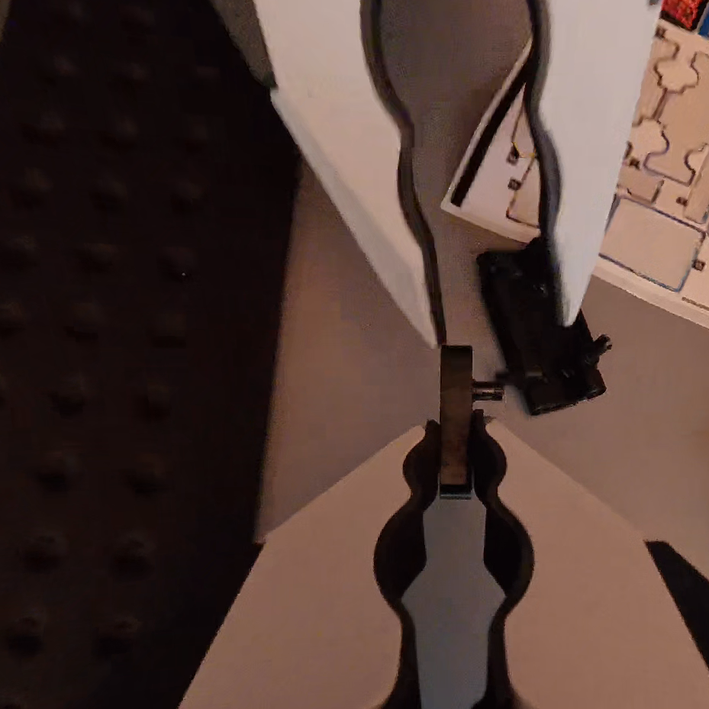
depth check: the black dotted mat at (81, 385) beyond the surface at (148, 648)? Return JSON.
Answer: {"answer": true}
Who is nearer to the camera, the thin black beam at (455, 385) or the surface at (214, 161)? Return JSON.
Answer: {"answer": "thin black beam at (455, 385)"}
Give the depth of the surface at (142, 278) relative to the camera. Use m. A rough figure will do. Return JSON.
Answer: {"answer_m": 0.20}
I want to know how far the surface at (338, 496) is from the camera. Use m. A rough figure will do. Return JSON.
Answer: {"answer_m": 0.10}
